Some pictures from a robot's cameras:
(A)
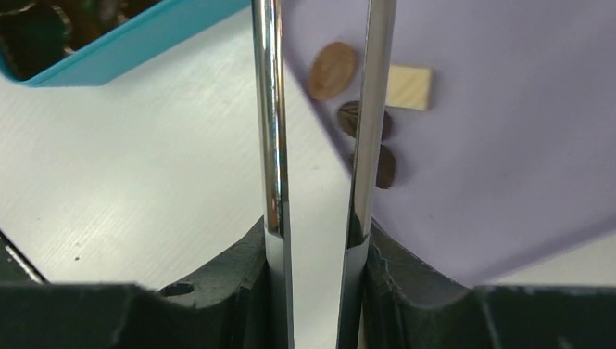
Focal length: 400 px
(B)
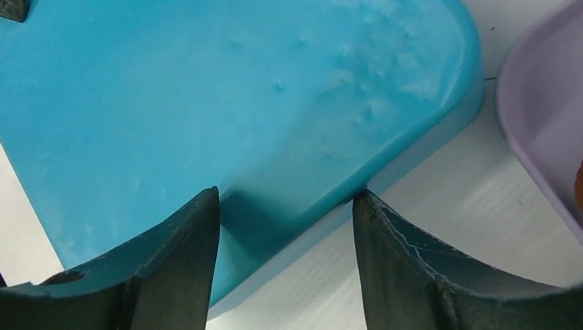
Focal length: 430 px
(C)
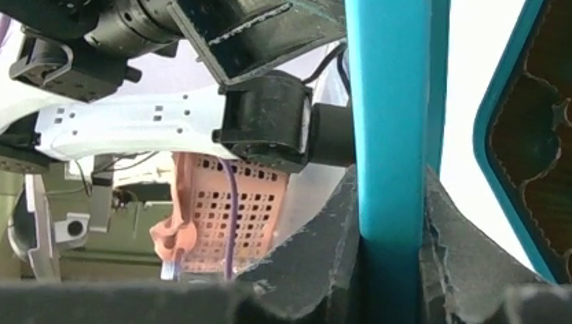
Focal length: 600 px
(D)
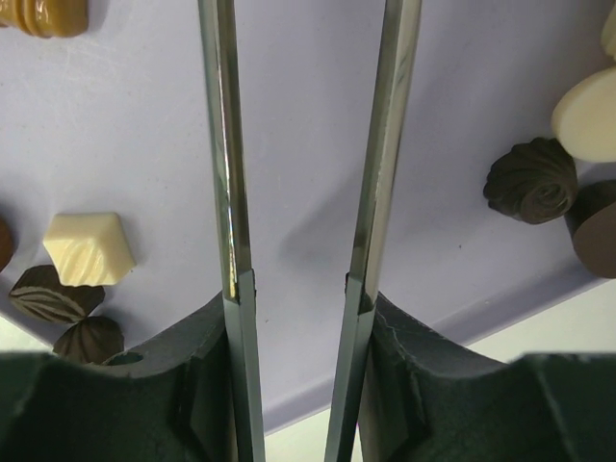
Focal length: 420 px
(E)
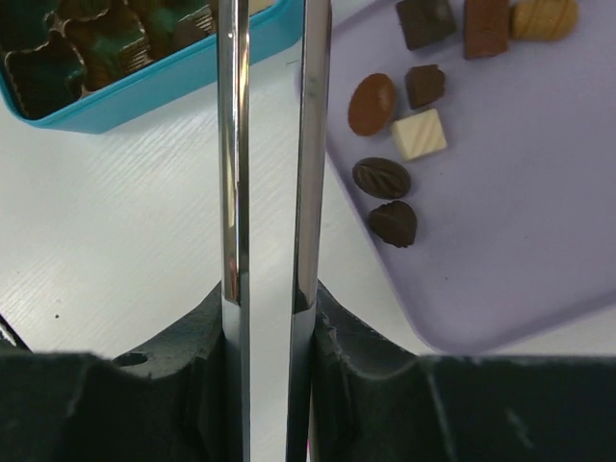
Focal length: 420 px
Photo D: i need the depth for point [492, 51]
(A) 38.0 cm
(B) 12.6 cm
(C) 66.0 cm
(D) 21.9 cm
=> B
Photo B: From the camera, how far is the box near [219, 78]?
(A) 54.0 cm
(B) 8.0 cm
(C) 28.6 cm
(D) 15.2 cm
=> D
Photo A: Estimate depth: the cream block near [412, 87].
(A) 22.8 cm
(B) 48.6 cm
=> A
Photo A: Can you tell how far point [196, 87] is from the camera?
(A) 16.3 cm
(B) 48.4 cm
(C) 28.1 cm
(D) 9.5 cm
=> C
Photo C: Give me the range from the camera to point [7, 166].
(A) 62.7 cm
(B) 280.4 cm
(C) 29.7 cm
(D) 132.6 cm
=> A
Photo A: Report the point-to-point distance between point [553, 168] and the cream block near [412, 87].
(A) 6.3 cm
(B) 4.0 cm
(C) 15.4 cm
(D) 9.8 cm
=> D
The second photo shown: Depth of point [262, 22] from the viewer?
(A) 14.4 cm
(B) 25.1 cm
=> A
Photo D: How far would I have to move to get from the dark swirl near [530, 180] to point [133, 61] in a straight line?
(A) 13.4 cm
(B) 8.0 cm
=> A
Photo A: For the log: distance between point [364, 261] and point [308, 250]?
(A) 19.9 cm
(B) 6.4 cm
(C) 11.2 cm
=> A
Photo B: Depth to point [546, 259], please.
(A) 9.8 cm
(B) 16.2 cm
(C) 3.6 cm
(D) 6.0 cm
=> B
